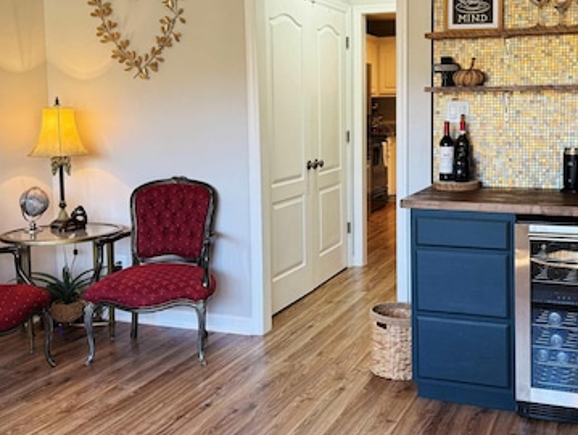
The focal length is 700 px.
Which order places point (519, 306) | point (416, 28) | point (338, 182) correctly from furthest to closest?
point (338, 182), point (416, 28), point (519, 306)

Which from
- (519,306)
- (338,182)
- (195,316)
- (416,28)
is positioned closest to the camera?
(519,306)

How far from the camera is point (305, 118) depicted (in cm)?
490

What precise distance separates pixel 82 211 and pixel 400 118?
6.69ft

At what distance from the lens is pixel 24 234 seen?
417cm

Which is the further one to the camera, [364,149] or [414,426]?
[364,149]

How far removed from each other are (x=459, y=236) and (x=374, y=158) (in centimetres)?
564

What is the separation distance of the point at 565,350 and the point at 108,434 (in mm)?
1988

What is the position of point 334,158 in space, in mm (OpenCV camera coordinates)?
(352, -457, 5420)

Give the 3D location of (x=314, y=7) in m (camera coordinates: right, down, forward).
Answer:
(0.19, -1.52, 5.02)

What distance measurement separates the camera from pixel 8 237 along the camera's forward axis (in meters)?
4.10

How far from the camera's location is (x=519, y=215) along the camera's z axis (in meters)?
2.98

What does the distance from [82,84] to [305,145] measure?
4.95 feet

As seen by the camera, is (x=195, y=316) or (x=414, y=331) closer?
(x=414, y=331)

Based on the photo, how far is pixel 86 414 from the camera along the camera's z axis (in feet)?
11.0

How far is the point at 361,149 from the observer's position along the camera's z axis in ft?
18.8

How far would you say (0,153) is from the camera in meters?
4.37

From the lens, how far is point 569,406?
9.84 feet

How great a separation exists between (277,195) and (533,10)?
1.96 meters

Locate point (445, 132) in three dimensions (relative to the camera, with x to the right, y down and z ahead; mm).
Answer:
(817, -442, 3611)

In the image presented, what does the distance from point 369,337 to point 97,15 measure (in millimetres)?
2585

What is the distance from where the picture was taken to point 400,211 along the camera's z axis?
3.77 m
